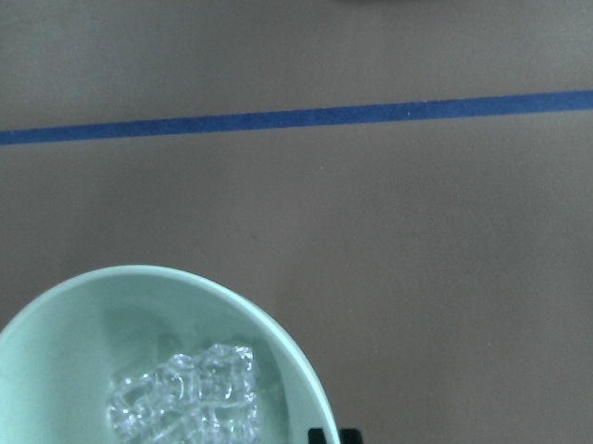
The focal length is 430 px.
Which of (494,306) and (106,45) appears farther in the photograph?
(106,45)

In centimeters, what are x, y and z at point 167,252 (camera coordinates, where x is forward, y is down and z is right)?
(26.2, 1.8, -7.7)

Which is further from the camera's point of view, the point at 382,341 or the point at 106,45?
the point at 106,45

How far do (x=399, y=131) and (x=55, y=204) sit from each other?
8.74 inches

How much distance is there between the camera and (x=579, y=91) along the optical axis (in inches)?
8.40

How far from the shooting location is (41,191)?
0.288 meters

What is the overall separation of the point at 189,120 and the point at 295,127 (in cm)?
6.7

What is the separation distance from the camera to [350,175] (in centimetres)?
23.8

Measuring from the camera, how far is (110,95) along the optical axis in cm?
28.0

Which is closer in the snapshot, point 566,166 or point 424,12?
point 566,166

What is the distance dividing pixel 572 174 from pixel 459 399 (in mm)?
124

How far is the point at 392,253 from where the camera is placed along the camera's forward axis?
0.230 meters

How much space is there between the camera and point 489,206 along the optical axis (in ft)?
0.722

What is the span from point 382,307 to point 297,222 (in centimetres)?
6.5

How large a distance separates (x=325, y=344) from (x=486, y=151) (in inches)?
5.16

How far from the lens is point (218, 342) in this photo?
0.212m

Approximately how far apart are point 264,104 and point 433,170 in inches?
4.06

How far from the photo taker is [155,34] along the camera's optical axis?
27.6 cm

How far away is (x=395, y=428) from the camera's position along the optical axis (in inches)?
8.75

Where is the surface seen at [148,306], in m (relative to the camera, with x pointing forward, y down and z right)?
(0.204, 0.040, -0.070)

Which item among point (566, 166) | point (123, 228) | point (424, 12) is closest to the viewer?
point (566, 166)

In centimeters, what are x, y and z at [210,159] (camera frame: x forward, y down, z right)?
(26.0, -3.8, -5.1)

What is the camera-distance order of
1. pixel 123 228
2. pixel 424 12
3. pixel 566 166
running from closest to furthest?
pixel 566 166
pixel 424 12
pixel 123 228
